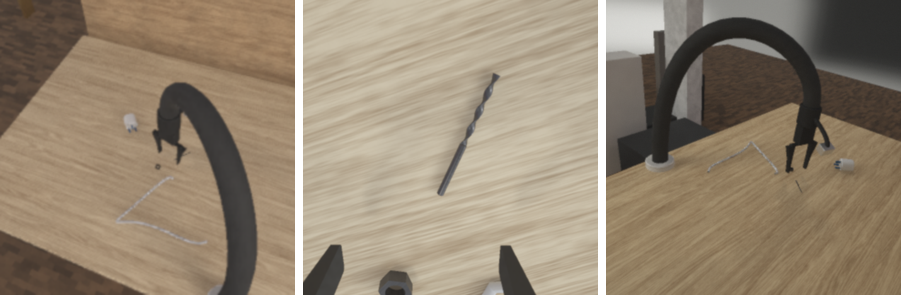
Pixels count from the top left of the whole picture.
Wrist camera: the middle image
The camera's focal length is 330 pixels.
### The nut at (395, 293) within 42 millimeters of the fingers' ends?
No.

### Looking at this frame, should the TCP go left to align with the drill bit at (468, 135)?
No.

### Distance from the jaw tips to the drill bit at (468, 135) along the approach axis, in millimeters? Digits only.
26

